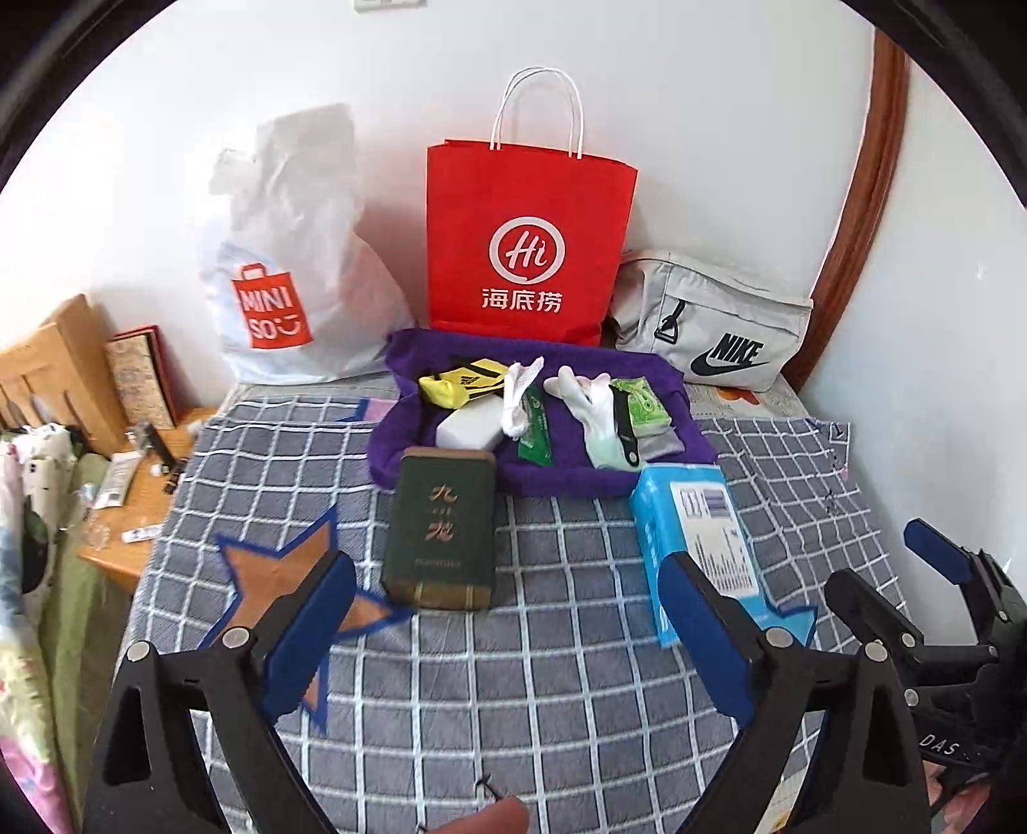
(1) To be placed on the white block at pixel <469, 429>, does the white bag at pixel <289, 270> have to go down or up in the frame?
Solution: Down.
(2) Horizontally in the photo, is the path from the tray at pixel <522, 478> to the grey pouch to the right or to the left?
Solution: Right.
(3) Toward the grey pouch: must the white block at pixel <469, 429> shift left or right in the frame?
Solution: Right.
